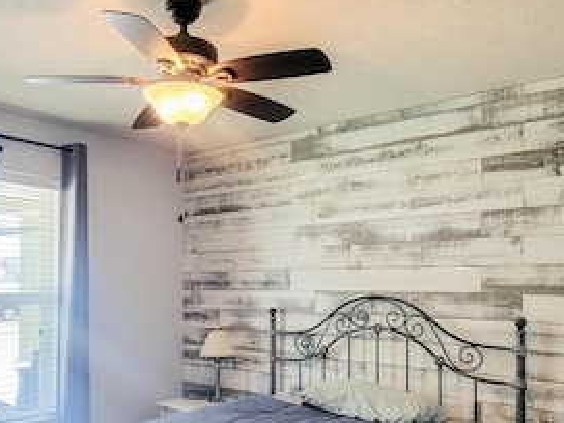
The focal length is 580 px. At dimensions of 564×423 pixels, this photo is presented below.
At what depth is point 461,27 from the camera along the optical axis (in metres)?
2.62

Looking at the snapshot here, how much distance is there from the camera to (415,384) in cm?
344

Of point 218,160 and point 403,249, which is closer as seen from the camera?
point 403,249

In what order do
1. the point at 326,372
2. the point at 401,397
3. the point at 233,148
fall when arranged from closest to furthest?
the point at 401,397, the point at 326,372, the point at 233,148

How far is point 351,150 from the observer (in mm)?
3891

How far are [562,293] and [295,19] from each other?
188cm

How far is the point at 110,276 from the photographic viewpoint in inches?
158

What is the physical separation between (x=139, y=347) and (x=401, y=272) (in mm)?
1965

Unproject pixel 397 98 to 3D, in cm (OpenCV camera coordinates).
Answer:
(62, -62, 351)

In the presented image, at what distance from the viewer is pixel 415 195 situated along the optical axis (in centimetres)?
359

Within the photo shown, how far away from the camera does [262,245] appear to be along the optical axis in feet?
13.8

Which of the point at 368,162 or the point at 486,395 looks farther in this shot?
the point at 368,162

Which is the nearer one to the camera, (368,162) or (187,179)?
(368,162)

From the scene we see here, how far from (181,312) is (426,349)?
2.01 metres

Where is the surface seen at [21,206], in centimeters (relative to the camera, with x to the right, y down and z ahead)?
(-168, -3, 356)

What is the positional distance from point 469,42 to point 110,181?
2.49 metres

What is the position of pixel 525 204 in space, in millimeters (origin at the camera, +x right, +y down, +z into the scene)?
(1229, -15, 3226)

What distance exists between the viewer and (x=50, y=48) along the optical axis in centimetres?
261

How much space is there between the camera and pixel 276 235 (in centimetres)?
416

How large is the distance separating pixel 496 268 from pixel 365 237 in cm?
80

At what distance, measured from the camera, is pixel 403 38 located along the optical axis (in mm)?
2695

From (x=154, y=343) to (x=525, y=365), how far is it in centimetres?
253

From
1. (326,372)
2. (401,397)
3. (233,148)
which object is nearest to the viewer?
(401,397)
